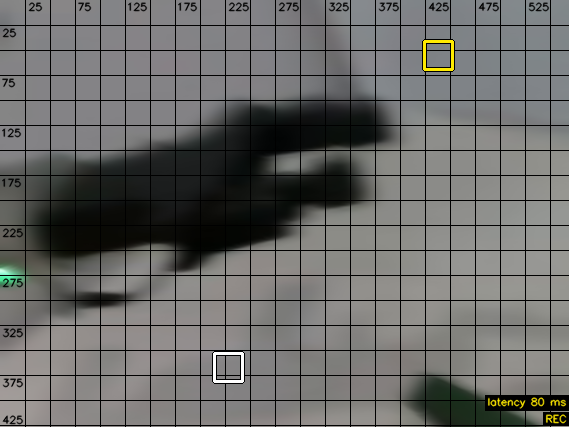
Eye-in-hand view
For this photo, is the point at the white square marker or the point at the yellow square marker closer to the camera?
The point at the white square marker
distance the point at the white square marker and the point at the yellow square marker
318 millimetres
